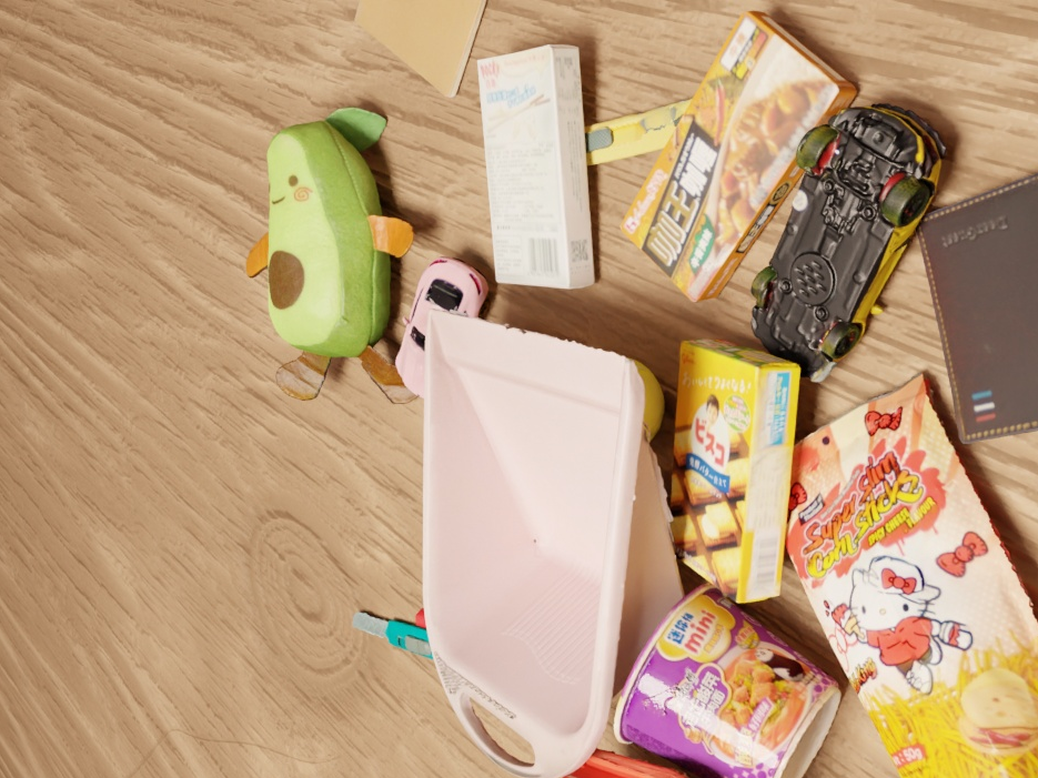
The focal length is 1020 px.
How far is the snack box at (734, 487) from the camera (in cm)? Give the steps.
Opposite edges: (754, 349), (737, 602)
True span ≈ 15.0 cm
Apparent span = √((754 − 737)² + (602 − 349)²) = 254 px
Depth = focal length × true span ÷ apparent span = 1020 × 15.0 ÷ 254 = 60.2 cm
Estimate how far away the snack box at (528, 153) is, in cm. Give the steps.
Opposite edges: (526, 50), (546, 288)
True span ≈ 16.4 cm
Apparent span = √((546 − 526)² + (288 − 50)²) = 239 px
Depth = focal length × true span ÷ apparent span = 1020 × 16.4 ÷ 239 = 70.0 cm
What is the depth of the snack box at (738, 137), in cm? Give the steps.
Opposite edges: (808, 49), (659, 268)
True span ≈ 15.5 cm
Apparent span = √((808 − 659)² + (268 − 49)²) = 265 px
Depth = focal length × true span ÷ apparent span = 1020 × 15.5 ÷ 265 = 59.7 cm
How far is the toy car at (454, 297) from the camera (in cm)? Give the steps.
Opposite edges: (466, 264), (405, 387)
True span ≈ 10.6 cm
Apparent span = √((466 − 405)² + (387 − 264)²) = 137 px
Depth = focal length × true span ÷ apparent span = 1020 × 10.6 ÷ 137 = 78.9 cm
